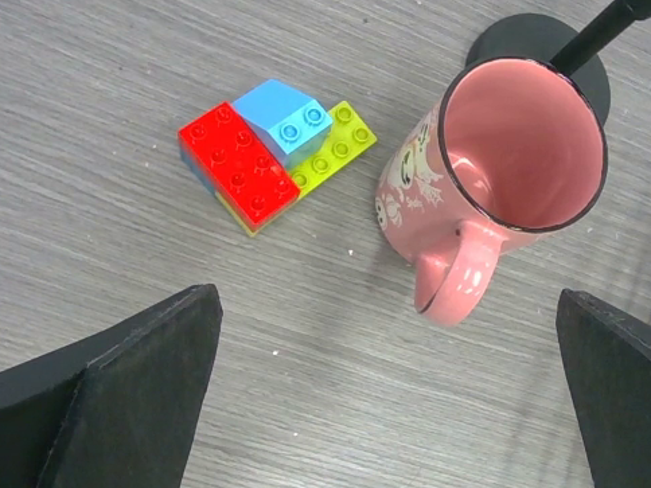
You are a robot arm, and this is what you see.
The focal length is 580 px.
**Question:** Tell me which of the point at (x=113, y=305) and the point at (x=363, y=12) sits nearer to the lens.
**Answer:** Out of the point at (x=113, y=305) and the point at (x=363, y=12), closest to the camera is the point at (x=113, y=305).

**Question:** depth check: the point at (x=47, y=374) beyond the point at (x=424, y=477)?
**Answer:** no

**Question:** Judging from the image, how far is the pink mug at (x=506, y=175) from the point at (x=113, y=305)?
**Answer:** A straight line from the pink mug at (x=506, y=175) to the point at (x=113, y=305) would be 23.4 cm long.

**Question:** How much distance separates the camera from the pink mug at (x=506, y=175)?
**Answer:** The depth of the pink mug at (x=506, y=175) is 34.2 cm.

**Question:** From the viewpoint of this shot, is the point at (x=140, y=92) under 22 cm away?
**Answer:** no

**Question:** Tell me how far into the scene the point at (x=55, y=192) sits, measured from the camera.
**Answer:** In this image, the depth of the point at (x=55, y=192) is roughly 33.0 cm.

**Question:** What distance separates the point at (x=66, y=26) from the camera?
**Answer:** The point at (x=66, y=26) lies at roughly 35.1 cm from the camera.

